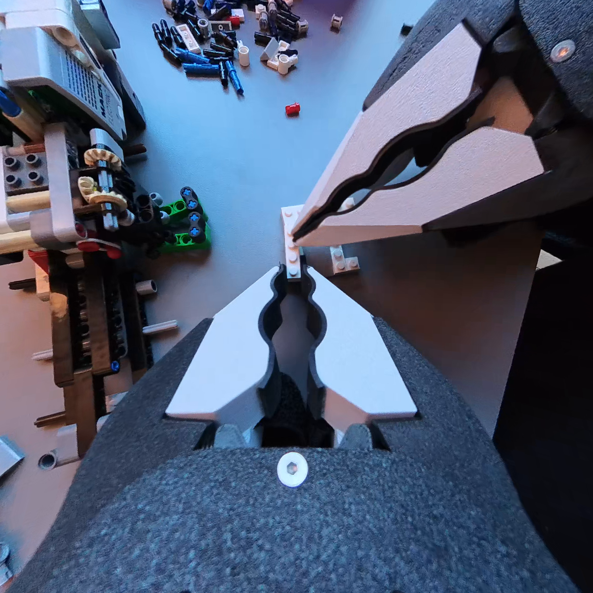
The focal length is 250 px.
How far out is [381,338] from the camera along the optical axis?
0.087 metres

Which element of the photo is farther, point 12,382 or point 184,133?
point 184,133

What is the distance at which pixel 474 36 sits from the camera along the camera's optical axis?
9.0 cm

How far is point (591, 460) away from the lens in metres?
0.132

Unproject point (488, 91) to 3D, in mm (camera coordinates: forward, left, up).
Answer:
(101, -78, 84)

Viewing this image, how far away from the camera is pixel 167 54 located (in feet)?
0.577

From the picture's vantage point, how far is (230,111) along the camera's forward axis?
174 mm

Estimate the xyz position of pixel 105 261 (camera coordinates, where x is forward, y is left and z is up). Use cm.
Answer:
(12.7, 9.7, 1.8)

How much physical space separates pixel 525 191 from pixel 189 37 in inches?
9.34

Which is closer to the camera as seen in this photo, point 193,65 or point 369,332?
point 369,332

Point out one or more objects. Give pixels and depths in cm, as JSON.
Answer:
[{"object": "wide plate", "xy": [288, 214], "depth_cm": 15.5}, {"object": "part-built truck model", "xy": [64, 160], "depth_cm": 10.4}]

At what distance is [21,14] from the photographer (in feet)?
0.318

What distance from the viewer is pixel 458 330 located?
6.25 inches

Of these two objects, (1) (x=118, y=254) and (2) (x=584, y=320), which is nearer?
(1) (x=118, y=254)

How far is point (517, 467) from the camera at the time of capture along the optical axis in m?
0.142

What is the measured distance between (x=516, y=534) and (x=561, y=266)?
24.9cm

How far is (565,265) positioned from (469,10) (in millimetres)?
210

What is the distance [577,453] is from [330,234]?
0.590 feet
